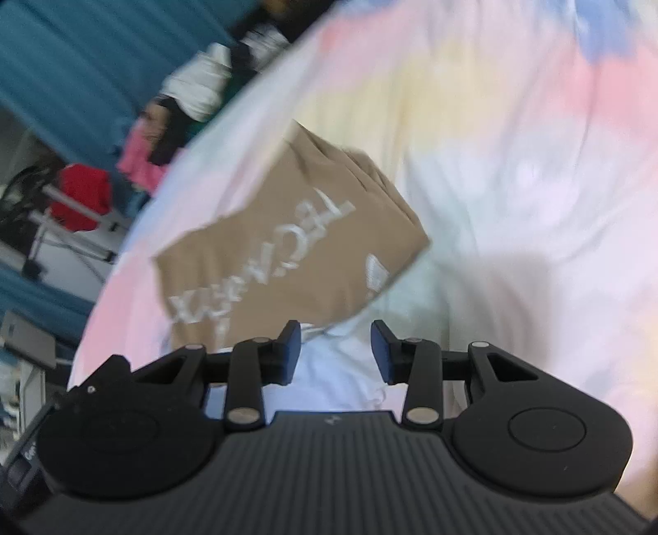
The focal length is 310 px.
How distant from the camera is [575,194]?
182 mm

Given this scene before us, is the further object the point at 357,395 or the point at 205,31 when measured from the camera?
the point at 205,31

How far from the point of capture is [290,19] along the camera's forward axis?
0.762 m

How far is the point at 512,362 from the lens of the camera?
0.075 m

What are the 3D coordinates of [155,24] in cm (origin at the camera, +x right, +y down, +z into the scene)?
(-85.1, -109.9, 94.9)

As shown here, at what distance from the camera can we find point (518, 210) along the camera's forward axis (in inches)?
8.06

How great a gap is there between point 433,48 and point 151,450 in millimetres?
428

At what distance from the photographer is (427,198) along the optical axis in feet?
0.815

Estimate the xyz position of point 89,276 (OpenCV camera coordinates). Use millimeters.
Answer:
(-1420, 126, 1348)

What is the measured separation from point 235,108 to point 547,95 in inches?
19.78

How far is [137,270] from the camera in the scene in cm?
42.8

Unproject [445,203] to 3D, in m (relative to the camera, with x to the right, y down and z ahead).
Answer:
(0.092, -0.042, 0.238)

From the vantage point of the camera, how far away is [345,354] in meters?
0.234

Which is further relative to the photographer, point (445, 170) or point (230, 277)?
point (230, 277)

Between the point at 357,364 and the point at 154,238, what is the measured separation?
39.3cm

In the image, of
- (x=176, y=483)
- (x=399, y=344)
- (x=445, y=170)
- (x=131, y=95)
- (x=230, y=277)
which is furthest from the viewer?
(x=131, y=95)

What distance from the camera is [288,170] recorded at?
0.923ft

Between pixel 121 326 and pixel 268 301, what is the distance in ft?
1.118

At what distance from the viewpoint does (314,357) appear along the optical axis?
0.249 m

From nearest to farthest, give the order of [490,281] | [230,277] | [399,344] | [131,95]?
[399,344] → [490,281] → [230,277] → [131,95]

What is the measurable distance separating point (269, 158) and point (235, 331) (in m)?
0.233

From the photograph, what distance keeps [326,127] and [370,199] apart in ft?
0.594

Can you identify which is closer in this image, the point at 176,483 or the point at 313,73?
the point at 176,483
